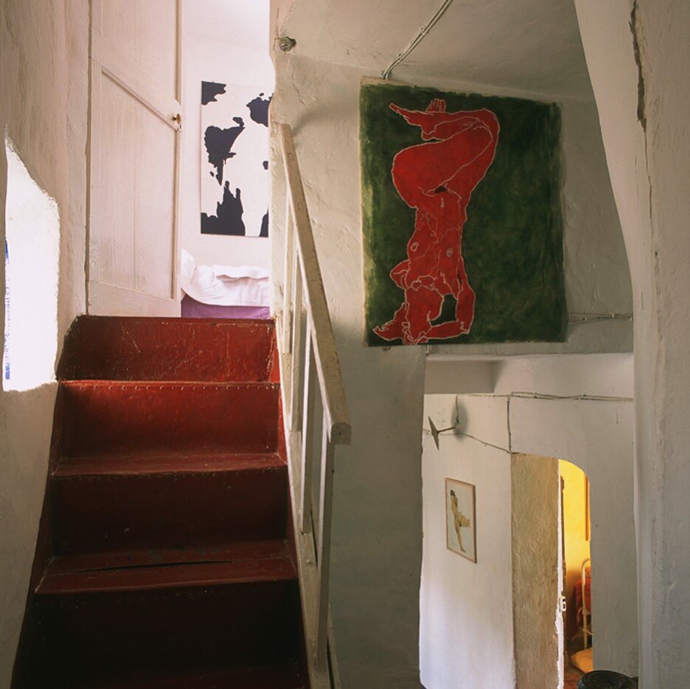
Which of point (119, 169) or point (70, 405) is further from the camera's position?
point (119, 169)

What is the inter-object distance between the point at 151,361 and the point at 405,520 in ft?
3.73

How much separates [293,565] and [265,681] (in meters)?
0.29

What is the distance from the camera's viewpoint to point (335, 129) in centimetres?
245

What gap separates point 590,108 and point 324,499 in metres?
2.13

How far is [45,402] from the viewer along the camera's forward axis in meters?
1.76

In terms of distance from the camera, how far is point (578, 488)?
590 cm

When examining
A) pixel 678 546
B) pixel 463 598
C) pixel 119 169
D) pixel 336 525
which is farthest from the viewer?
pixel 463 598

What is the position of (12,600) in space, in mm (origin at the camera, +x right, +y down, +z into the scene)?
(-721, 555, 1359)

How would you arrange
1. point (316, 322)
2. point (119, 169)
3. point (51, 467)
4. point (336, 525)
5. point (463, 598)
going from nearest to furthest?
point (316, 322)
point (51, 467)
point (336, 525)
point (119, 169)
point (463, 598)

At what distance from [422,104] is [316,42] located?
1.57 ft

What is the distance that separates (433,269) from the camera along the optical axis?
2.48 metres

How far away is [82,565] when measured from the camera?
1.67 metres

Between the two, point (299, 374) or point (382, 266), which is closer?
point (299, 374)

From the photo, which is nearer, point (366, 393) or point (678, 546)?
point (678, 546)

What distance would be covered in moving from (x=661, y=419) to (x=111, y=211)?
2.37 m

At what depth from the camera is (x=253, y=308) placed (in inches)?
187

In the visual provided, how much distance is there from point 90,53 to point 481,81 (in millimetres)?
1576

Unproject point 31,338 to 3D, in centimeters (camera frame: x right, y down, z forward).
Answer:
(-97, -2, 195)

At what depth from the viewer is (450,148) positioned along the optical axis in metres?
2.52

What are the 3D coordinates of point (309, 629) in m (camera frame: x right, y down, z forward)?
(-0.09, 0.69, 1.49)

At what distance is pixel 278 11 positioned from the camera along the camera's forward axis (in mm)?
2369

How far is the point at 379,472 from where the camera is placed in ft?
7.87
